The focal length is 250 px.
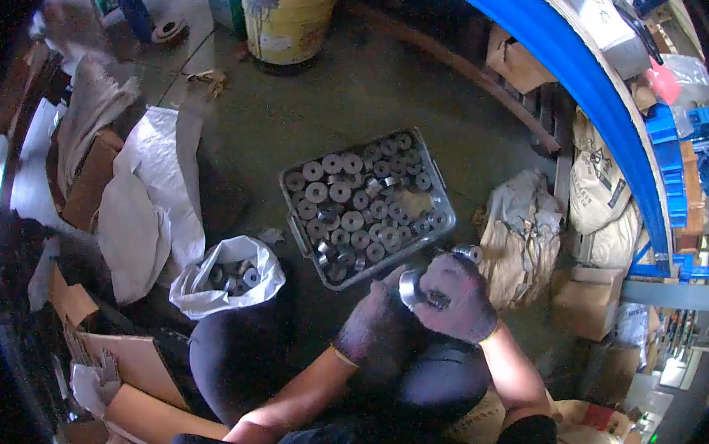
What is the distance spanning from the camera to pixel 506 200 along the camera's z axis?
0.76 m

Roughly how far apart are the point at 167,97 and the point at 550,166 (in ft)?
5.01

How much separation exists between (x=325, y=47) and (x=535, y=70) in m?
0.69

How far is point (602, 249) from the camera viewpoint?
836mm

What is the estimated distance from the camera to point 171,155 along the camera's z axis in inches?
21.80

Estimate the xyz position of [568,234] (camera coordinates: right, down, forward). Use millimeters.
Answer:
(1073, 72, 940)

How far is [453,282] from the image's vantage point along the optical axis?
28.1cm

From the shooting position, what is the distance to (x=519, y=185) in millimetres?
782

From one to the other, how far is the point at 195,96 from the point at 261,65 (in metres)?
0.23

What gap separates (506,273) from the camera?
724 mm

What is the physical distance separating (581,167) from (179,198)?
1.45 metres

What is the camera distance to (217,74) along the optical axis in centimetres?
62.0

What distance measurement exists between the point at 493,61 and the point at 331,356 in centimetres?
91.2

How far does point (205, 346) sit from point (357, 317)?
0.700 feet

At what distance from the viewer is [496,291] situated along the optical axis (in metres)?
0.73

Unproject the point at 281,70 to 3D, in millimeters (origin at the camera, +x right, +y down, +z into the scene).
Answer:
(-225, -449, 637)

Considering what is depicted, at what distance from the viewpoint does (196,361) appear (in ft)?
0.80

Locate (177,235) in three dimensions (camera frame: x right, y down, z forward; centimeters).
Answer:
(-43.9, 3.7, 51.4)
